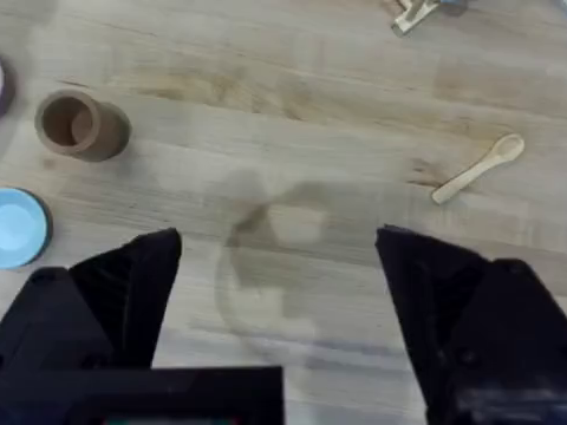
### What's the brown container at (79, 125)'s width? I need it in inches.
It's about 2.1 in across.

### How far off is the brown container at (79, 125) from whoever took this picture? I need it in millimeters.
Roughly 422 mm from the viewpoint.

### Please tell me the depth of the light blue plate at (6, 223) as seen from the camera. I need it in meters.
0.429 m from the camera.

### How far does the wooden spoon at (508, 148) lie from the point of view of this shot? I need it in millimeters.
444 mm or so.

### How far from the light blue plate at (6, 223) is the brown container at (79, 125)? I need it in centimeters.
~12.3 cm

